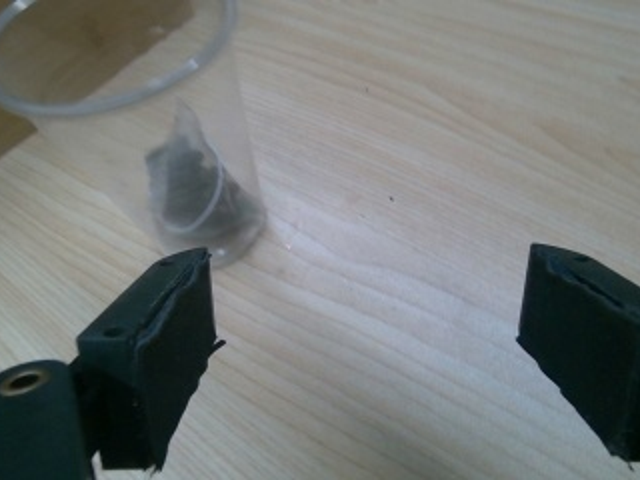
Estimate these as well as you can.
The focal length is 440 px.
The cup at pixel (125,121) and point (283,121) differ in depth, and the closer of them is the cup at pixel (125,121).
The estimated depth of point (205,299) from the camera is 93 millimetres.
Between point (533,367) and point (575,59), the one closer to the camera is point (533,367).
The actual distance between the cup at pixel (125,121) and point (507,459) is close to 148 millimetres.
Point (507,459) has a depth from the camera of 136 millimetres.
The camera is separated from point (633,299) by 69 millimetres.
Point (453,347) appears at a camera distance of 157 millimetres.
